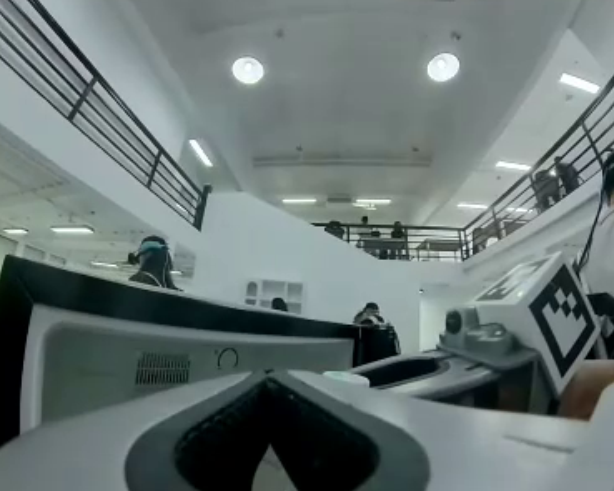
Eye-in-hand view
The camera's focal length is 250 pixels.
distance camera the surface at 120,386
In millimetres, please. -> 270mm
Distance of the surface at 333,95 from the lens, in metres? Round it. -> 4.98m
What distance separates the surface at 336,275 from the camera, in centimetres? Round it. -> 443cm
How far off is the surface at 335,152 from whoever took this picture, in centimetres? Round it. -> 659cm
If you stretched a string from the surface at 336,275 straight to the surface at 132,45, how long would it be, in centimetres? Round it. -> 503cm
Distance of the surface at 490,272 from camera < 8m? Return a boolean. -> true
